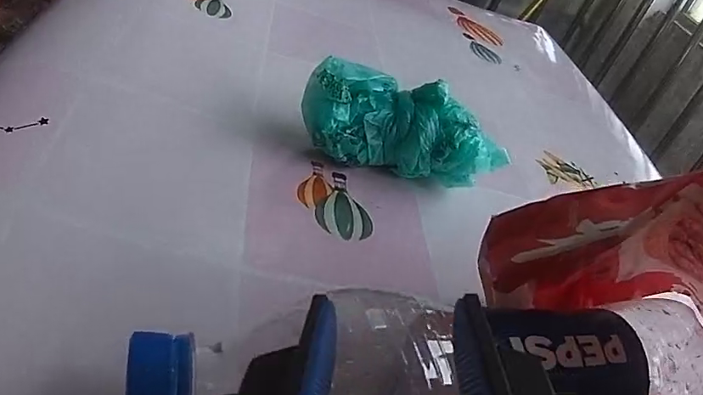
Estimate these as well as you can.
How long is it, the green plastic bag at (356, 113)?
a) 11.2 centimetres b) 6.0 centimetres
a

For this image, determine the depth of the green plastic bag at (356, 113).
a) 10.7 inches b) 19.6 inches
a

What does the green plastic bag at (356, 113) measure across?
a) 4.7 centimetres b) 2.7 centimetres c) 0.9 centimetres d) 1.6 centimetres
a

